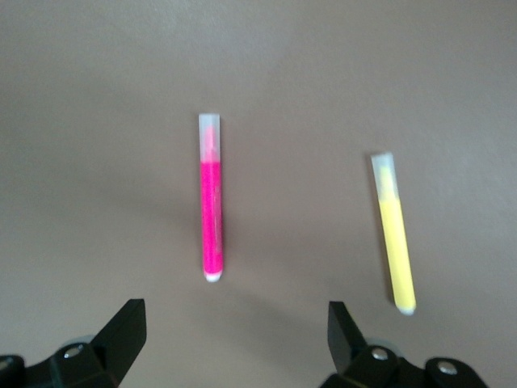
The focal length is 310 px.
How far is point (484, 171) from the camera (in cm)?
23.9
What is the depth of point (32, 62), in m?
0.24
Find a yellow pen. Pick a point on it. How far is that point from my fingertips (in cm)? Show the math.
Where the fingertips would meet: at (239, 309), depth ≈ 16.4 cm
Yellow pen: at (383, 163), depth ≈ 23.5 cm
Ahead = object depth - fingertip depth = 23.5 - 16.4 = 7.1 cm
Right of the fingertips ≈ 10.3 cm
Down from the fingertips ≈ -8.3 cm
Total distance = √(ahead² + right² + down²) = √(7.1² + 10.3² + (-8.3)²) = 15.0 cm
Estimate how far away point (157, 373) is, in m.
0.29
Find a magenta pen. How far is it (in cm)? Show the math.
Position in the image: (208, 121)
Edges: (209, 114), (213, 281)
Size in pixels = √((213 - 209)² + (281 - 114)²) = 167 px
Actual size ≈ 13.4 cm
Distance from the camera = focal length × actual size / size in pixels = 310 × 13.4 / 167 = 24.9 cm
